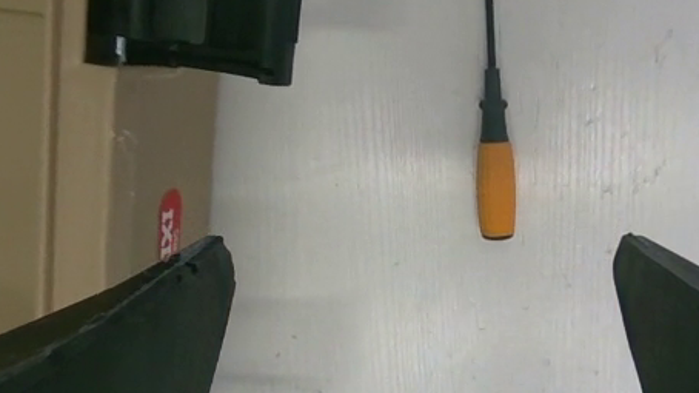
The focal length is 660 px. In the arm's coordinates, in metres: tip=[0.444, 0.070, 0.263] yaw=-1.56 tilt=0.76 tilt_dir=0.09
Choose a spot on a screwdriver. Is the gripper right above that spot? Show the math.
Screwdriver: at (494, 167)
Where the gripper would land: (461, 137)
Offset right in the image ≈ 0.019 m
Offset up in the image ≈ -0.015 m
Image right, in the arm's axes = (cos(yaw), sin(yaw)) = (cos(-1.56), sin(-1.56)) = (0.011, -1.000)
Image up, in the arm's axes = (-sin(yaw), cos(yaw)) = (1.000, 0.011)
Move = offset right × image right + offset up × image up = 0.019 × (0.011, -1.000) + (-0.015) × (1.000, 0.011) = (-0.015, -0.019) m
New position = tip + move = (0.444, 0.070) + (-0.015, -0.019) = (0.429, 0.051) m
Distance to move = √((-0.015)² + (-0.019)²) = 0.024 m
Lined up (within 0.02 m)? 0.024 ≥ 0.02, so no
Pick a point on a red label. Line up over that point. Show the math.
Red label: at (168, 210)
Where the gripper would land: (461, 137)
Offset right in the image ≈ -0.144 m
Offset up in the image ≈ -0.030 m
Image right, in the arm's axes = (cos(yaw), sin(yaw)) = (cos(-1.56), sin(-1.56)) = (0.011, -1.000)
Image up, in the arm's axes = (-sin(yaw), cos(yaw)) = (1.000, 0.011)
Move = offset right × image right + offset up × image up = -0.144 × (0.011, -1.000) + (-0.030) × (1.000, 0.011) = (-0.032, 0.144) m
New position = tip + move = (0.444, 0.070) + (-0.032, 0.144) = (0.412, 0.214) m
Distance to move = √((-0.032)² + 0.144²) = 0.148 m
Lined up to begin with (within 0.02 m)? 0.148 ≥ 0.02, so no
